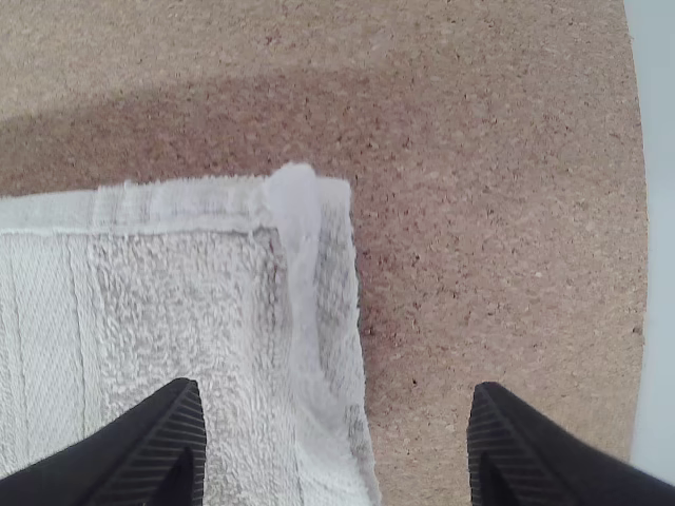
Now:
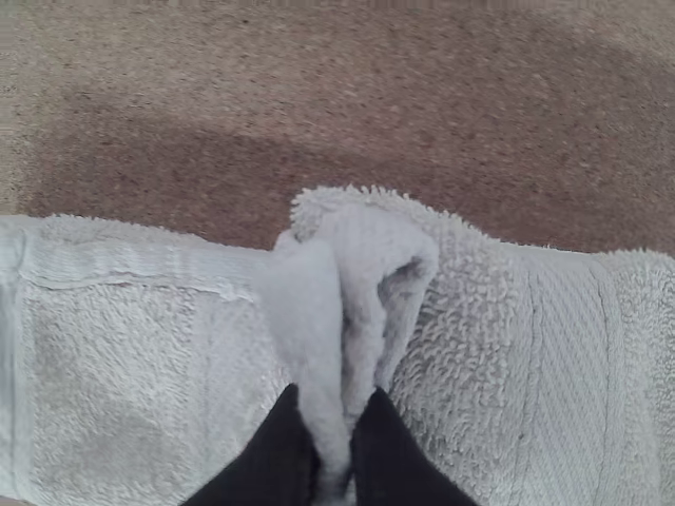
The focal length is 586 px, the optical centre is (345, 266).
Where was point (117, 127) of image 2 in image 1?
out of view
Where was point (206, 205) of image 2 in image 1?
out of view
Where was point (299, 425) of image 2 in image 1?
on the gripper
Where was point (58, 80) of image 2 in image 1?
out of view
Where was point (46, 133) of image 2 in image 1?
out of view
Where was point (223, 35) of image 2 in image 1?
out of view
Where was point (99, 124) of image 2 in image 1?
out of view
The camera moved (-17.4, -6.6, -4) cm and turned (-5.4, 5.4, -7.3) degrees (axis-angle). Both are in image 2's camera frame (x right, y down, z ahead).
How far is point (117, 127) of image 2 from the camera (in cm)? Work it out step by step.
Same point in image 1: out of view, so can't triangulate
Depth: about 14.6 cm
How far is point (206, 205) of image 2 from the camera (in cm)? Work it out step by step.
Same point in image 1: out of view, so can't triangulate
Depth: about 15.2 cm
